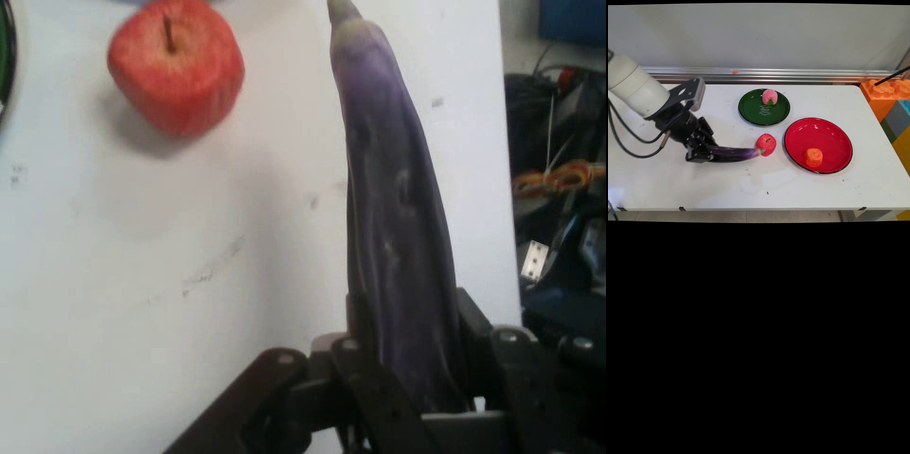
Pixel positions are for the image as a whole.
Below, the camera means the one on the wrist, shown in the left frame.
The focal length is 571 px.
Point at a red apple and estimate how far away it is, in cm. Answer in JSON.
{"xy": [175, 63], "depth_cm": 30.5}
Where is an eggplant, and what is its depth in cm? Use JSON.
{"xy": [394, 246], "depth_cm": 16.3}
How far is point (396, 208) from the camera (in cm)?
16.6
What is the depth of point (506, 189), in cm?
36.6
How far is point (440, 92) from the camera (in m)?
0.380
